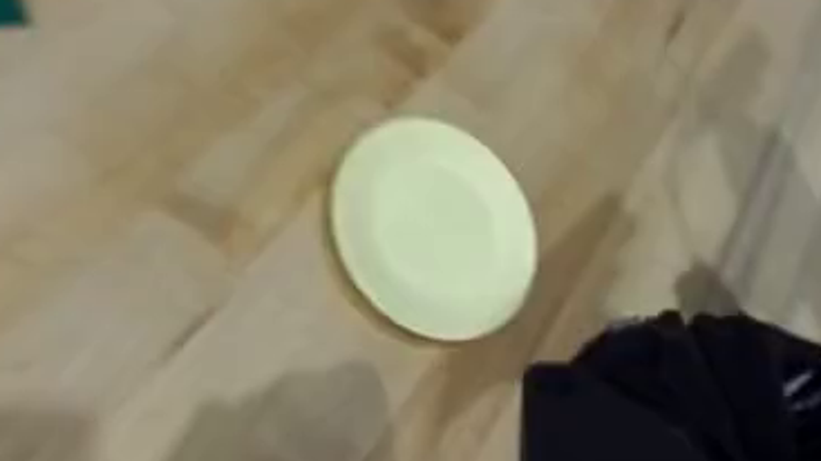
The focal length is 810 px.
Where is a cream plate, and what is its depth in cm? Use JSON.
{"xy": [435, 227], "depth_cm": 40.4}
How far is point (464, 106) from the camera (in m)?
0.444
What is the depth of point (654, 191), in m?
0.515
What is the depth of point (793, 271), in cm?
57.5
